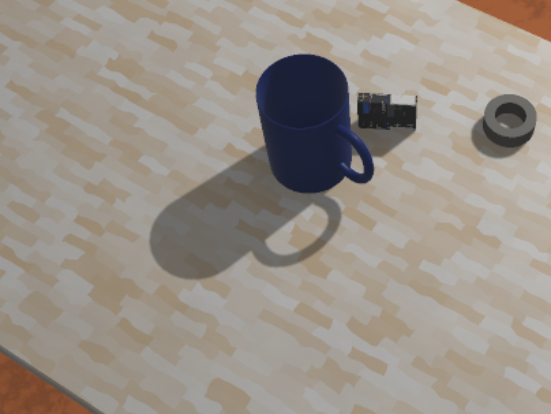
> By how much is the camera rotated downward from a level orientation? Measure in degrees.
60
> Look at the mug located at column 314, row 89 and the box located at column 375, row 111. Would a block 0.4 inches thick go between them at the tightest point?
yep
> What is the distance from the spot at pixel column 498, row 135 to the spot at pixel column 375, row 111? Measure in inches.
5.0
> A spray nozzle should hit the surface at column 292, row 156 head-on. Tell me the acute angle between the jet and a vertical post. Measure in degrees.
90
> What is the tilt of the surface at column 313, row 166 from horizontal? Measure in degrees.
90
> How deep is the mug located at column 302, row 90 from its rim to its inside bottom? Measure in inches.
4.4
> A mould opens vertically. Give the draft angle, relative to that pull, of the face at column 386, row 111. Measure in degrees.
1
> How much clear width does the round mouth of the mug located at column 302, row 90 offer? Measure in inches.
3.3
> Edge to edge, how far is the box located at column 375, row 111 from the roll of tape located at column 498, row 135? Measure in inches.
2.7
